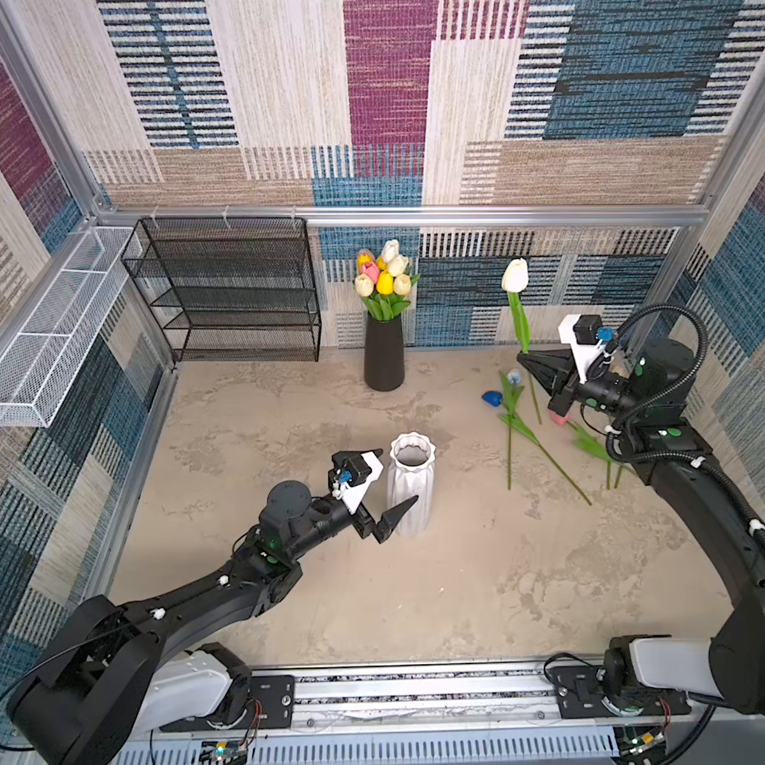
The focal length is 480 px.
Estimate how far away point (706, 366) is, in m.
1.01
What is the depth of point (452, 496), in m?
0.98
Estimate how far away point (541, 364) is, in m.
0.71
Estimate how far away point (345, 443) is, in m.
1.06
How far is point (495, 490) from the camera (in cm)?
98.3
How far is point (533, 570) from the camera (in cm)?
88.5
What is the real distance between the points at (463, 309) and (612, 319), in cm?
38.8
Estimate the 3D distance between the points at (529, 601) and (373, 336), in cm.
60.5
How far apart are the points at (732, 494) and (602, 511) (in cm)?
46.4
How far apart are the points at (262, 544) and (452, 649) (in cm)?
37.3
